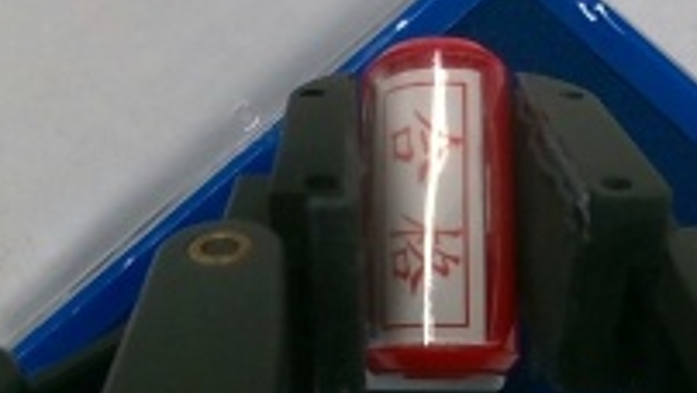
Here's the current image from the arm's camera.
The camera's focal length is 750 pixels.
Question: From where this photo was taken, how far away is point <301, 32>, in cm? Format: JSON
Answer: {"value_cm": 16.8}

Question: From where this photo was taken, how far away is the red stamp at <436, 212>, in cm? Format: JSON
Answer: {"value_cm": 10.1}

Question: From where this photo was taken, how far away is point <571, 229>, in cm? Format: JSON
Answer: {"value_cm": 8.3}

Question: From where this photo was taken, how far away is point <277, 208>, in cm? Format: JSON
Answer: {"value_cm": 8.6}

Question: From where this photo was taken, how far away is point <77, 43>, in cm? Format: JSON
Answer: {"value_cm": 17.4}

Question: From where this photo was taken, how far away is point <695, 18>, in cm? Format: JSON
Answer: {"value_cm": 15.7}

